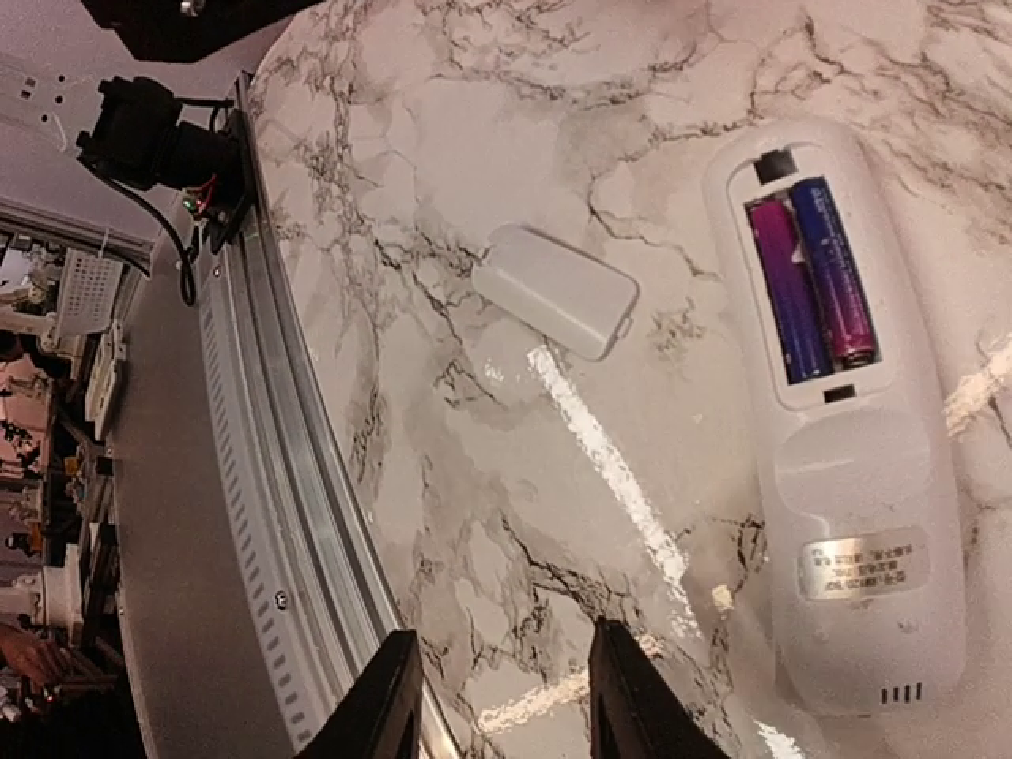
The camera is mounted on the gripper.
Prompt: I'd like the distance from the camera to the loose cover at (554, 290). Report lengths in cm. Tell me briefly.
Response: The loose cover at (554, 290) sits 17.0 cm from the camera.

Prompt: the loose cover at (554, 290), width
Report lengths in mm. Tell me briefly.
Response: The breadth of the loose cover at (554, 290) is about 29 mm.

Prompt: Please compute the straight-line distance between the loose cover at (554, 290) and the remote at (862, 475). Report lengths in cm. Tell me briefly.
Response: Straight-line distance, the loose cover at (554, 290) to the remote at (862, 475): 10.8 cm.

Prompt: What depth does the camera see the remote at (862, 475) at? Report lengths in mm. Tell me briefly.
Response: The remote at (862, 475) sits 89 mm from the camera.

